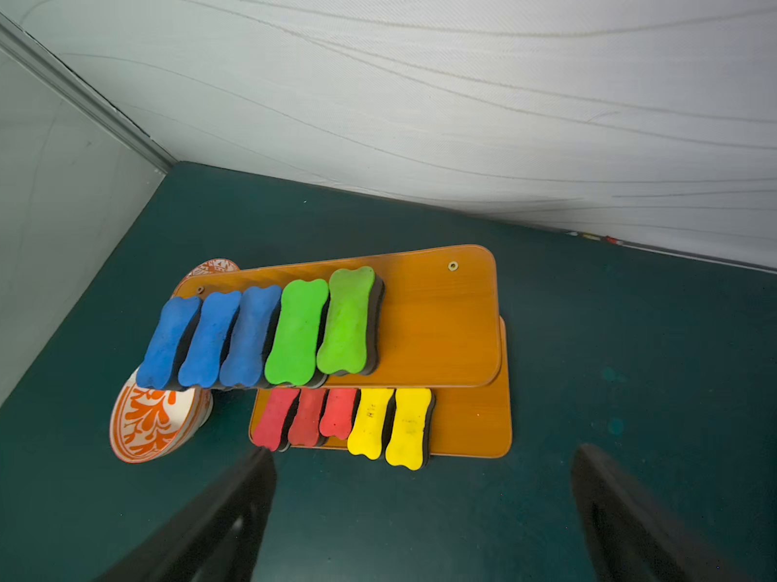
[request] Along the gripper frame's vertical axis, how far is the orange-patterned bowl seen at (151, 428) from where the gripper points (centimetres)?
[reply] The gripper's vertical error to the orange-patterned bowl seen at (151, 428), expressed in its own frame, is 21.9 cm down.
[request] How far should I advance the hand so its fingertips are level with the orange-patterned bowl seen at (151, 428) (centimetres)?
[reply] Moving straight along its axis, the tool tip reaches the level of the orange-patterned bowl seen at (151, 428) after 20.6 cm.
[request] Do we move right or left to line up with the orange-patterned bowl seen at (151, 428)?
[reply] To reach the orange-patterned bowl seen at (151, 428), the hand has to go left.
